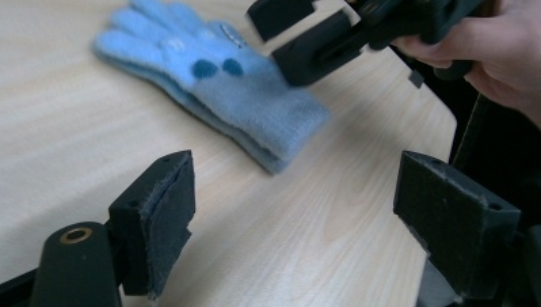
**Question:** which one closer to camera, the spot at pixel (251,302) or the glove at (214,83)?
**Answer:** spot at pixel (251,302)

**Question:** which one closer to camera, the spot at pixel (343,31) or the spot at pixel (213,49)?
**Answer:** spot at pixel (343,31)

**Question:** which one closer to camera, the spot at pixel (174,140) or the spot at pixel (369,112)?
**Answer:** spot at pixel (174,140)

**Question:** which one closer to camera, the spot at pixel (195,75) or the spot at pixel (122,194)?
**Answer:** spot at pixel (122,194)

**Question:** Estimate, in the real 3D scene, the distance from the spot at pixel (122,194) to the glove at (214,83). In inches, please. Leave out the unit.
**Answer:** 4.0

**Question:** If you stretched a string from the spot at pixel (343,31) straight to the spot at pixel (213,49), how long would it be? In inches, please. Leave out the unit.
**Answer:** 3.2

